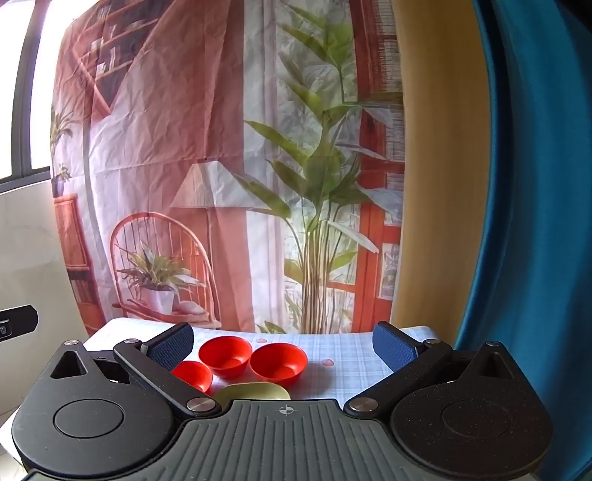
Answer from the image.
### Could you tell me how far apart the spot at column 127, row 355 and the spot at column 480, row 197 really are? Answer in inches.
roughly 31.6 in

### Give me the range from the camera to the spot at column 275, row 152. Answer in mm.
roughly 654 mm

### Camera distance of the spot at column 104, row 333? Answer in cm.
roughly 69.2 cm

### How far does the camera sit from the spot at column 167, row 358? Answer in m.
roughly 0.098 m

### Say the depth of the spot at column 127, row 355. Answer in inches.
roughly 2.9 in

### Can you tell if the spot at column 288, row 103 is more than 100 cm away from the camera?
no

